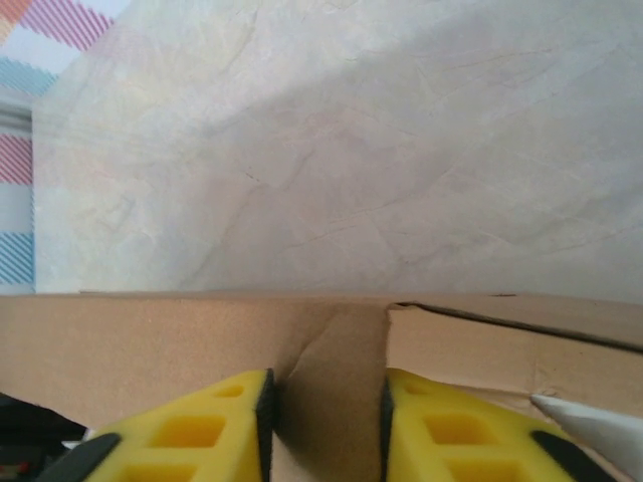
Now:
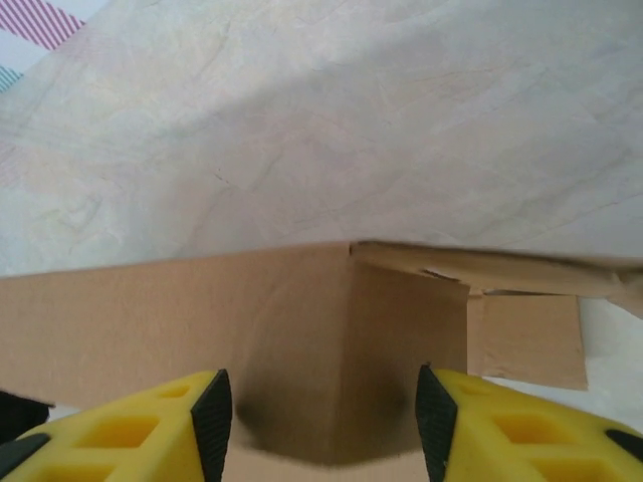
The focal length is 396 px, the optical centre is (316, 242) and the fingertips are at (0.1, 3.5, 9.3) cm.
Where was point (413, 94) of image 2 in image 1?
[457, 82]
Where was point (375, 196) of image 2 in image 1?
[415, 194]
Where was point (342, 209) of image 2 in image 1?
[379, 208]
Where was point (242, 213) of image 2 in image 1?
[274, 212]
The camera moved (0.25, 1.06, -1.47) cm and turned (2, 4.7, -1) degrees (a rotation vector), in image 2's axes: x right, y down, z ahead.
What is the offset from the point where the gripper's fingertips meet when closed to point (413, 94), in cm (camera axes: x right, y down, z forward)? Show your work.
Same point in image 1: (457, 82)
Lens distortion: small, but the point shifts too little to triangulate reliably
Depth ≈ 25.1 cm
Right of the camera = (x − centre x) × depth ÷ focal length = (413 − 316) × 25.1 ÷ 396 = 6.1 cm
Down from the camera = (y − centre y) × depth ÷ focal length = (94 − 242) × 25.1 ÷ 396 = -9.4 cm
From the fingertips = (right, down, depth) − fingertips = (6.1, -9.4, 25.1) − (0.1, 3.5, 9.3) = (6.0, -12.9, 15.8) cm
Between the fingers? no
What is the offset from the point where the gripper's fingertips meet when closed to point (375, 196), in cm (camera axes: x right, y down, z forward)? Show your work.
Same point in image 1: (415, 194)
Lens distortion: small
Corrected for the turn = (415, 194) rotated by (-2, -4.7, 1) degrees = (382, 210)
Parallax in y = 210 − 196 = 14 px
Pixels from centre = 210 − 242 = -32 px
Depth = (focal length × move down − pixels from centre × move ahead) ÷ parallax = (396 × 1.06 − (-32) × (-1.47)) ÷ 14 = (419.76 − 47.04) ÷ 14 = 372.72 ÷ 14 = 26.6 cm
Right of the camera = (x − centre x) × depth ÷ focal length = (375 − 316) × 26.6 ÷ 396 = 4.0 cm
Down from the camera = (y − centre y) × depth ÷ focal length = (196 − 242) × 26.6 ÷ 396 = -3.1 cm
From the fingertips = (right, down, depth) − fingertips = (4.0, -3.1, 26.6) − (0.1, 3.5, 9.3) = (3.9, -6.6, 17.3) cm
Between the fingers? no
